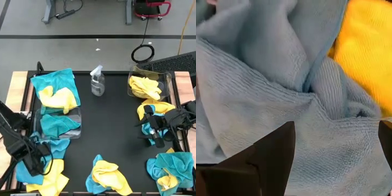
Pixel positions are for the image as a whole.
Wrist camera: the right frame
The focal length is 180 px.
the crumpled teal towel at (269, 98) distance from the yellow towel at (389, 60) = 0.121 metres
depth at the yellow towel at (389, 60) = 0.162 metres
sensor-to-crumpled teal towel at (269, 98) distance = 0.133 metres
true distance point (318, 16) to point (387, 58) = 0.077 metres
distance camera to point (197, 48) = 0.124 metres
lens-to-point (318, 16) distance = 0.151 metres
nearer of point (200, 59) and point (387, 58) = Point (200, 59)
nearest to cam (point (276, 163)|point (221, 23)) = Point (276, 163)
